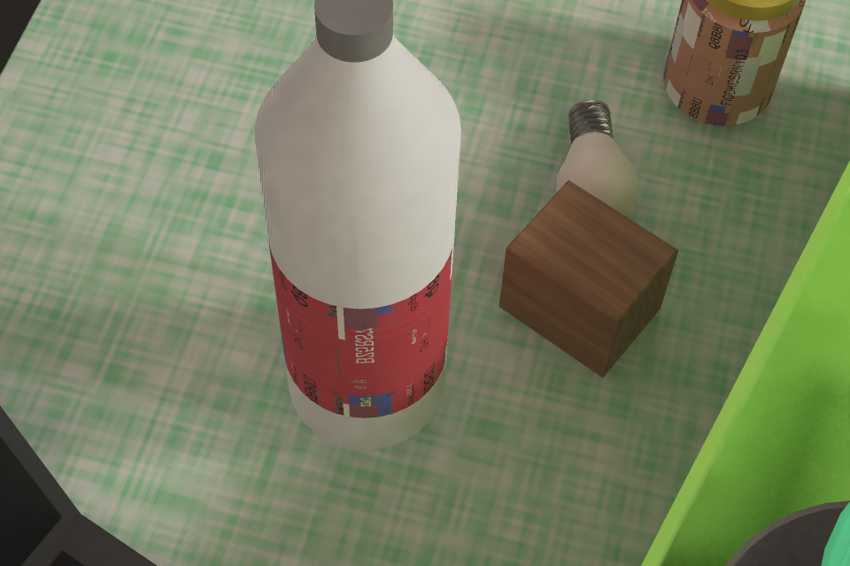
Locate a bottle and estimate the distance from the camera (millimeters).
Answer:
(360,226), 609 millimeters

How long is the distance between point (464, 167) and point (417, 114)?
308mm

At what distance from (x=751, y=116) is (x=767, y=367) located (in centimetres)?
17.4

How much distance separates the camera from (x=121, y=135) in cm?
90.7

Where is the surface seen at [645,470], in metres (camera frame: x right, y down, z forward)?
(0.120, 0.102, 0.798)

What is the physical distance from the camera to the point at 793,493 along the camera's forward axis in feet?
2.584

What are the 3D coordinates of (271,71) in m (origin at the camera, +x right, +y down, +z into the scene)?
(-0.098, -0.135, 0.935)

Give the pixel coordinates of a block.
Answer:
[585,277]

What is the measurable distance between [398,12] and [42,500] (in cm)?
40.5

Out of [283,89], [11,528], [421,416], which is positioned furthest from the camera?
[421,416]

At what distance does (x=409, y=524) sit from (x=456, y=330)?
0.122 m

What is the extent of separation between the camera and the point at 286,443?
0.802 m

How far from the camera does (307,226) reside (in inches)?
24.34

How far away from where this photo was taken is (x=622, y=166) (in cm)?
84.6

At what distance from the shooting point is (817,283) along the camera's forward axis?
856 millimetres

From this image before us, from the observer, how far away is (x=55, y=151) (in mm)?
899

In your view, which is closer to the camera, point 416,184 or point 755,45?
point 416,184

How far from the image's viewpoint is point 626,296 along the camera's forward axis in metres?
0.777

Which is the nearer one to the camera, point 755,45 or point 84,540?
point 84,540
